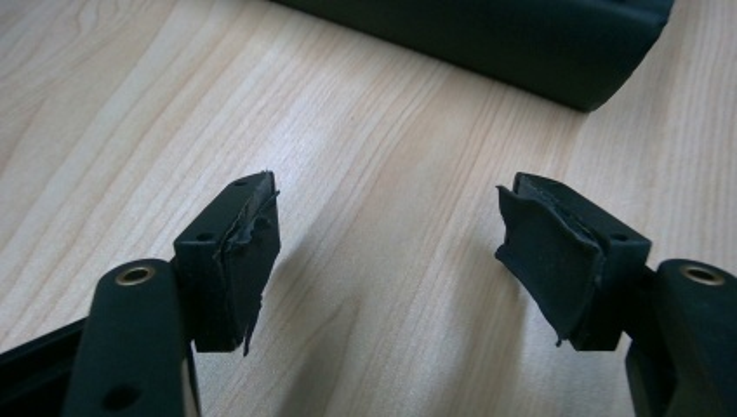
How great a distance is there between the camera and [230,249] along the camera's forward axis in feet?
0.221

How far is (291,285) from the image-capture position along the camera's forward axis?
10.5 centimetres

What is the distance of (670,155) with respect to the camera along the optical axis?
0.409 ft

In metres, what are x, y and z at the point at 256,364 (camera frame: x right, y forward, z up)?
(-0.028, 0.096, -0.039)

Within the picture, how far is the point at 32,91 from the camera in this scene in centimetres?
13.8

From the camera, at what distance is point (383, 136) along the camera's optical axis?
0.128 meters

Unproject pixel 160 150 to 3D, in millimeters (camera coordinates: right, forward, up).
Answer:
(-70, 126, 20)

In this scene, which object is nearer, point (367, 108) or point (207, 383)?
point (207, 383)

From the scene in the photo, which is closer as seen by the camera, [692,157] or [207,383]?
[207,383]

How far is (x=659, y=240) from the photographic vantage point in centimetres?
11.1

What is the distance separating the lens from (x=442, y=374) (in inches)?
3.71

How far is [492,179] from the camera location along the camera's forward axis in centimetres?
12.1

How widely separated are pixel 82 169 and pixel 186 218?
0.042 m

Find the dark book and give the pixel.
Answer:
(524,42)

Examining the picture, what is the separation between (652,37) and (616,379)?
3.57 inches

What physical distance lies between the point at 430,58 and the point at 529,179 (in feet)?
0.258

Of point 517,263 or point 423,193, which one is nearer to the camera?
point 517,263

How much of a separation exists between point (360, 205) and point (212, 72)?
0.264ft
